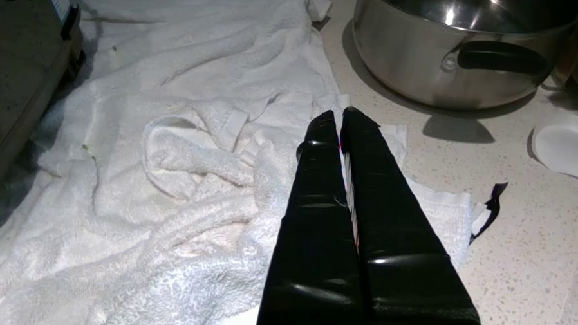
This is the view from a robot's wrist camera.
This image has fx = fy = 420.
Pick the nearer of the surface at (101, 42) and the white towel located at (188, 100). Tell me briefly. Looks like the white towel located at (188, 100).
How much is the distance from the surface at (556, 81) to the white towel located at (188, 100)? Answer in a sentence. They're about 0.420 m apart.
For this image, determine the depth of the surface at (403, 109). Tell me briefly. Estimated at 0.437 m.
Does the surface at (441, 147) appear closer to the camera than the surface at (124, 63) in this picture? Yep
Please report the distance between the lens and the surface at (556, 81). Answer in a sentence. The surface at (556, 81) sits about 0.467 m away.
